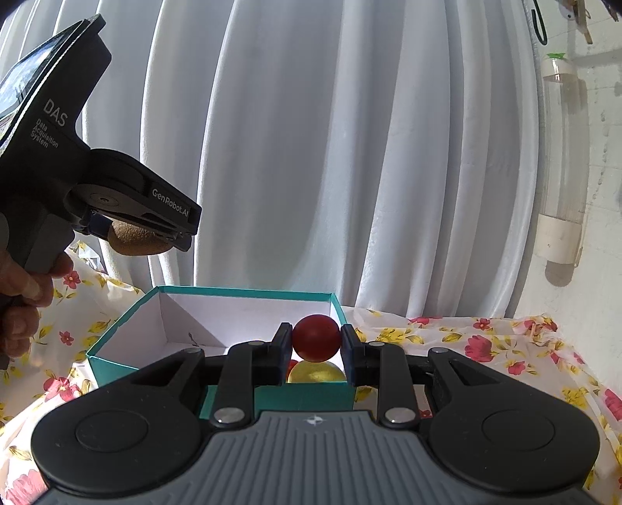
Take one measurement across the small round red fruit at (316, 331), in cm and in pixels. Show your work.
Real size ≈ 2.3 cm
Endpoints: (316, 314), (316, 362)
Size in pixels = 362 − 314 = 48 px
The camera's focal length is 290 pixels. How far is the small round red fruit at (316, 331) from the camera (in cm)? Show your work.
Depth = focal length × real size ÷ size in pixels = 290 × 2.3 ÷ 48 = 13.9 cm
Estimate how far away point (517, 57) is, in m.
0.419
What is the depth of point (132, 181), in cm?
11.8
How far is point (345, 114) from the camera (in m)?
0.477
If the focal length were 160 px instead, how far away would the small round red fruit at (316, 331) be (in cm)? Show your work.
Depth = focal length × real size ÷ size in pixels = 160 × 2.3 ÷ 48 = 7.7 cm
